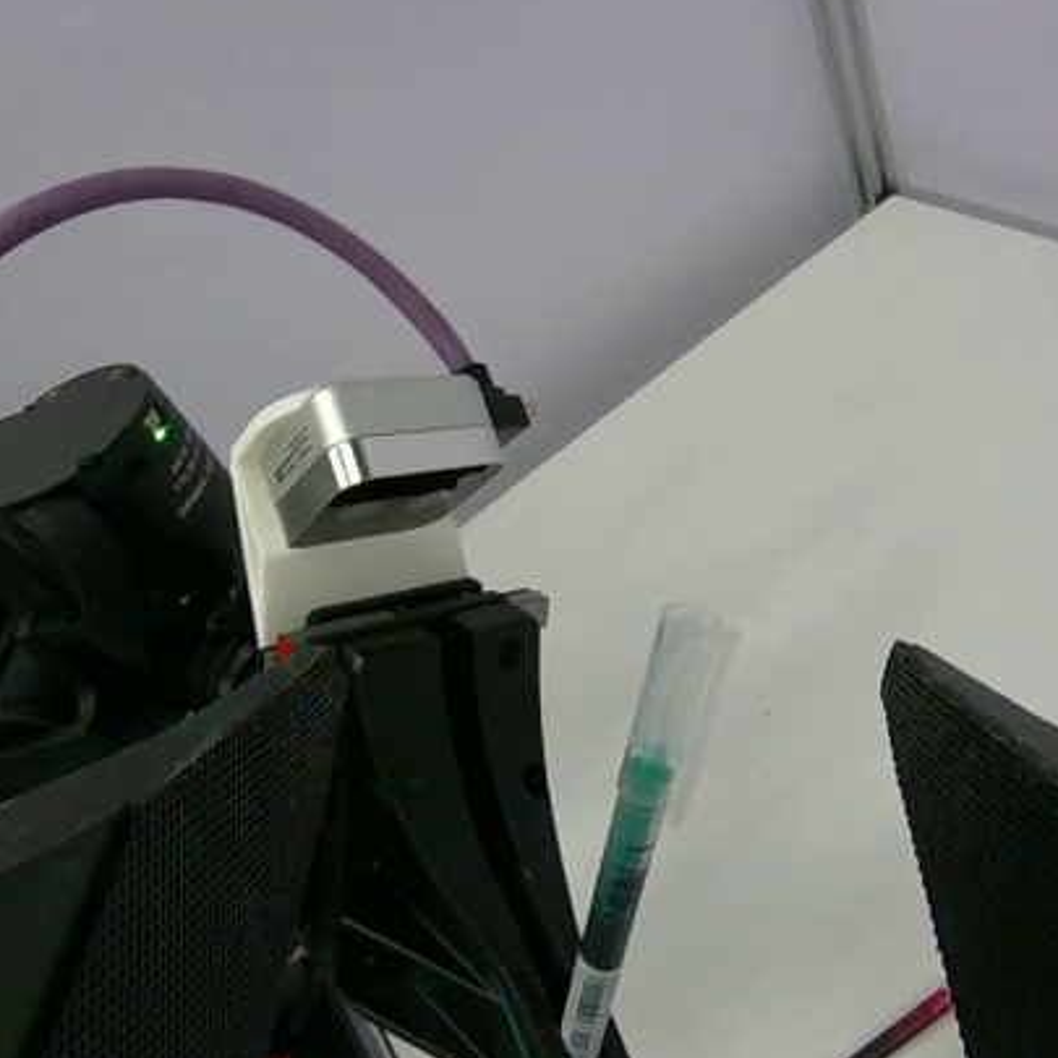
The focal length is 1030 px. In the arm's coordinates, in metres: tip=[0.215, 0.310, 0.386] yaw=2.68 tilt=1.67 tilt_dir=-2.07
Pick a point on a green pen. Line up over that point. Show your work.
Green pen: at (643, 803)
Where the gripper would land: below the picture
Gap right in the picture ~ -0.013 m
Gap up in the picture ~ 0.013 m
Picture right, in the arm's axes = (cos(yaw), sin(yaw)) = (cos(2.68), sin(2.68)) = (-0.895, 0.445)
Picture up, in the arm's axes = (-sin(yaw), cos(yaw)) = (-0.445, -0.895)
Move = gap right * picture right + gap up * picture up = -0.013 * (-0.895, 0.445) + 0.013 * (-0.445, -0.895) = (0.006, -0.017) m
New position = tip + move = (0.215, 0.310) + (0.006, -0.017) = (0.221, 0.293) m
Distance to move = sqrt(0.006**2 + (-0.017)**2) = 0.018 m
Lined up before moving (within 0.02 m)? 0.018 < 0.02, so yes
